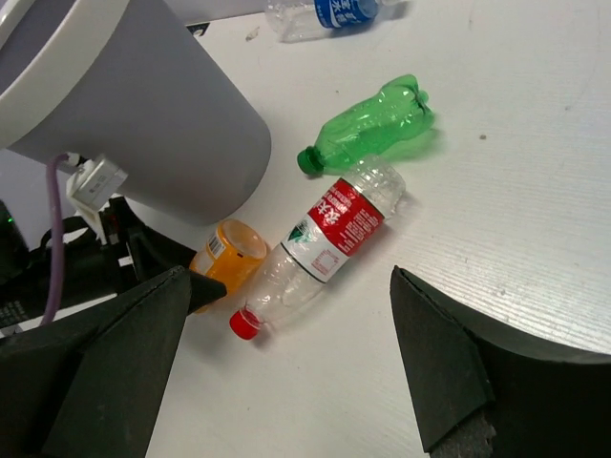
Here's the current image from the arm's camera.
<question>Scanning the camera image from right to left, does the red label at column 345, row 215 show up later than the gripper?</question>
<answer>no</answer>
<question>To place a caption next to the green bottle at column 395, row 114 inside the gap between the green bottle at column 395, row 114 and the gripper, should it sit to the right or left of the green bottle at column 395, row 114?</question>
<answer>left</answer>
